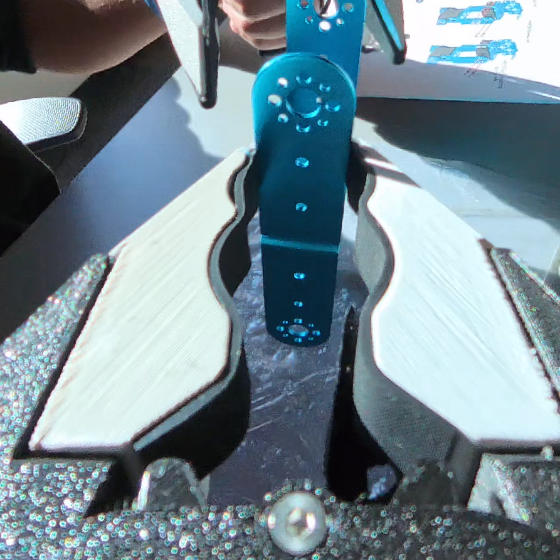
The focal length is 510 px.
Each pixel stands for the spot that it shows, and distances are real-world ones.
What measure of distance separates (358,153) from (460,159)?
15.7 centimetres

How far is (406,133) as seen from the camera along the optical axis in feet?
0.895

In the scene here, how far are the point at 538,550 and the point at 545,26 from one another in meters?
0.326

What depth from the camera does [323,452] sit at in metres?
0.205

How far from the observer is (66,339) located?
0.081 meters

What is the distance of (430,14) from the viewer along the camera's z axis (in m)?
0.318

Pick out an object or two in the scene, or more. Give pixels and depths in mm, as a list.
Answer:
- bracket (300, 184): 127 mm

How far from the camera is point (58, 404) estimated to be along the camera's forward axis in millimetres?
73

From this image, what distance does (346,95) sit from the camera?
11.1 cm

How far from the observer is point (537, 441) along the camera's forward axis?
0.214ft

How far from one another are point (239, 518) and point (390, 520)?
0.051 ft

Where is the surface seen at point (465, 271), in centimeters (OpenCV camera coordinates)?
(3.3, -0.2, 8.8)

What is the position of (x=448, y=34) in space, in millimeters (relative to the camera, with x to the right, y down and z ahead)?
(112, -164, 304)

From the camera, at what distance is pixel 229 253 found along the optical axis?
0.101 meters
